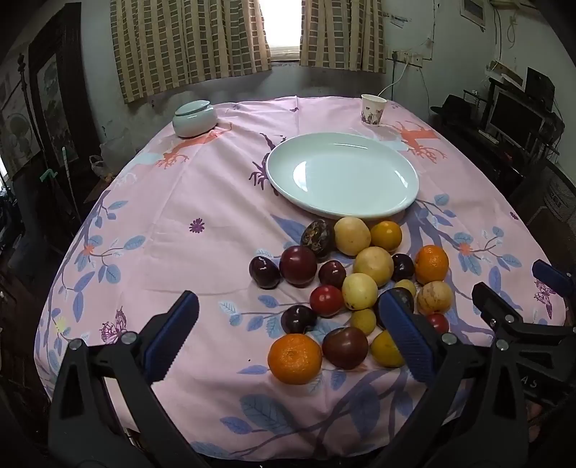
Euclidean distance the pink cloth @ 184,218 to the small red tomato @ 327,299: 24.4 centimeters
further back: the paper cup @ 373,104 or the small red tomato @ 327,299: The paper cup
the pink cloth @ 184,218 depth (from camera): 31.6 centimeters
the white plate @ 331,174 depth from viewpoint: 36.5 centimeters
